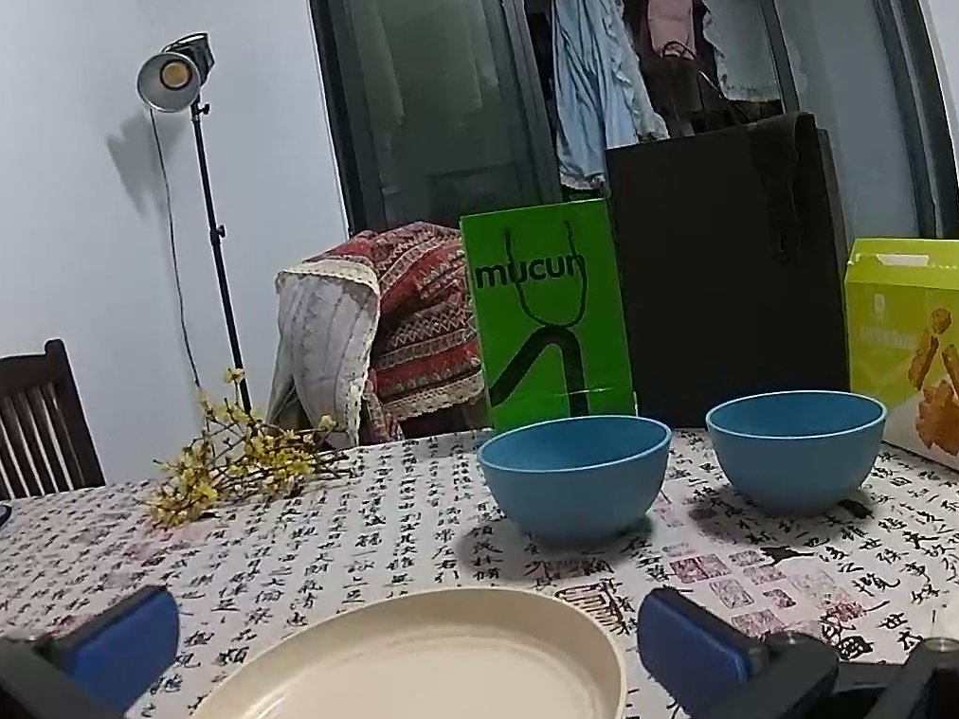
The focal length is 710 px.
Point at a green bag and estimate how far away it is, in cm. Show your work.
Location: (547, 320)
Edge pixels: (475, 325), (622, 304)
Size in pixels = √((622 - 475)² + (325 - 304)²) = 148 px
Actual size ≈ 17.6 cm
Depth = focal length × actual size / size in pixels = 710 × 17.6 / 148 = 84.4 cm
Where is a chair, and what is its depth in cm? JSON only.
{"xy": [15, 421], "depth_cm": 124.5}
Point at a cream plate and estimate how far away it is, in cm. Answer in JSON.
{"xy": [418, 690], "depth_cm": 33.5}
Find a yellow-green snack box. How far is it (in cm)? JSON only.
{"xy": [916, 333], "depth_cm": 51.5}
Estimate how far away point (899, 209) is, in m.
2.211
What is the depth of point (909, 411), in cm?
54.2
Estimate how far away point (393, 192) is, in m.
2.293
